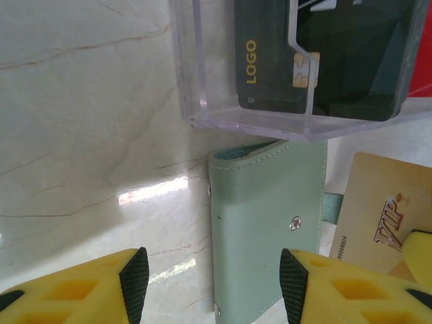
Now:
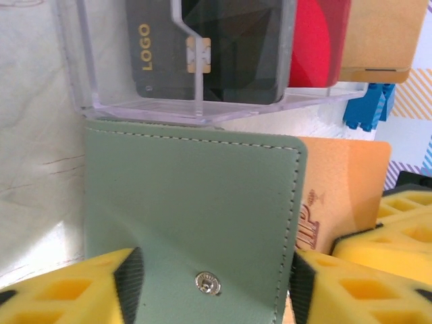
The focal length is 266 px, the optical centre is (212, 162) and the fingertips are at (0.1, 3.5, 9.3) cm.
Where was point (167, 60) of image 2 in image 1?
[271, 74]
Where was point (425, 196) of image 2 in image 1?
out of view
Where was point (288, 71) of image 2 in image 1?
[408, 84]
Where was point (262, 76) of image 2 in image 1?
[378, 92]
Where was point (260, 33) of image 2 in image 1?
[380, 46]
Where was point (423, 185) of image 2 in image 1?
out of view
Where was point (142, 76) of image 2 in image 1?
[245, 89]
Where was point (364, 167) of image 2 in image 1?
out of view
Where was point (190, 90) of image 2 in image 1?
[293, 104]
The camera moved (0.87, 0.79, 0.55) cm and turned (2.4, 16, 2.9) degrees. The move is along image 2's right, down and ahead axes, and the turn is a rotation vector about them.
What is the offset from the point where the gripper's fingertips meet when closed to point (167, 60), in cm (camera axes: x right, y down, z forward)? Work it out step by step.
In image 1: (271, 74)
Lens distortion: small
Without the rotation = (271, 74) rotated by (-2.4, -16, -2.9) degrees = (191, 87)
Disparity in y = 87 − 60 = 27 px
Pixels from centre = 87 − 162 = -75 px
Depth = (focal length × move down − pixels from centre × move ahead) / disparity = (266 × 0.79 − (-75) × 0.55) / 27 = (210.14 − (-41.25)) / 27 = 251.39 / 27 = 9.3 cm
Right of the camera = (x − centre x) × depth / focal length = (167 − 212) × 9.3 / 266 = -1.6 cm
Down from the camera = (y − centre y) × depth / focal length = (60 − 162) × 9.3 / 266 = -3.6 cm
From the fingertips = (right, down, depth) − fingertips = (-1.6, -3.6, 9.3) − (0.1, 3.5, 9.3) = (-1.7, -7.1, 0.0) cm
Between the fingers? no
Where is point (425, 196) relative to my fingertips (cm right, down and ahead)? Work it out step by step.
In image 1: out of view, so can't triangulate
Depth by eye ≈ 11.4 cm
Right of the camera ≈ 9.3 cm
Down from the camera ≈ 1.5 cm
From the fingertips = (right, down, depth) − fingertips = (9.3, 1.5, 11.4) − (0.1, 3.5, 9.3) = (9.2, -2.0, 2.1) cm
Between the fingers? no
